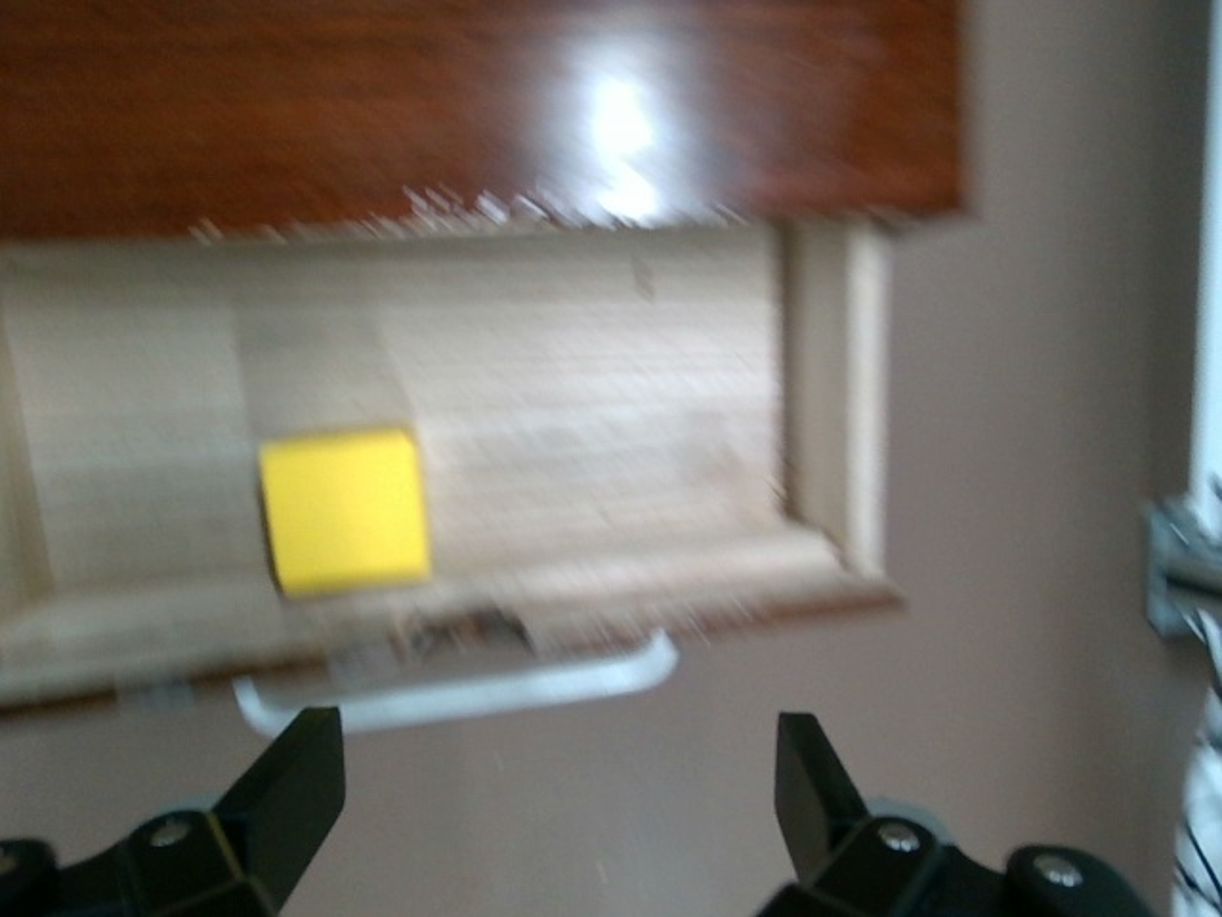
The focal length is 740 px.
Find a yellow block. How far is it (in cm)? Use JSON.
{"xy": [342, 512], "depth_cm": 26.6}
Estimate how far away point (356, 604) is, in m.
0.27
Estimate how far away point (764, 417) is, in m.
0.33
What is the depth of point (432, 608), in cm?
26.4
